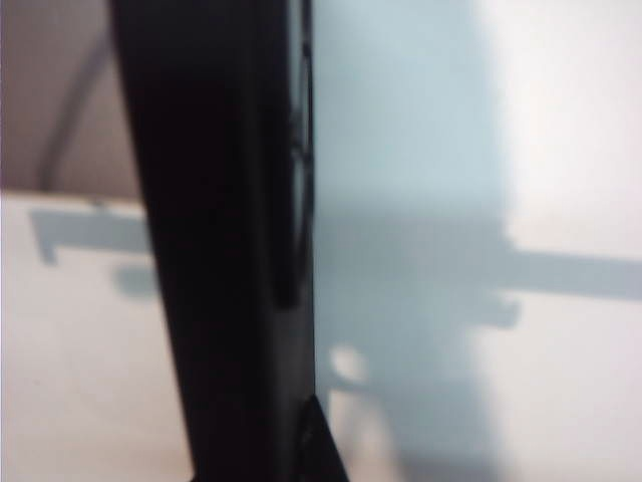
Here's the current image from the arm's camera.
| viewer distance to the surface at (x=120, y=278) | 15.2 cm |
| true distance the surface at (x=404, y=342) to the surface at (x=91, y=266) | 10.6 cm |
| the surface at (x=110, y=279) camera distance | 15.3 cm |
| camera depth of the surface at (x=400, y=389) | 15.5 cm |
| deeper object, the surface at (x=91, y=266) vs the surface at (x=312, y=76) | The surface at (x=91, y=266) |
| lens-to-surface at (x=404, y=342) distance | 14.7 cm |
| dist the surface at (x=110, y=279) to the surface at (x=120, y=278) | 0.4 cm |
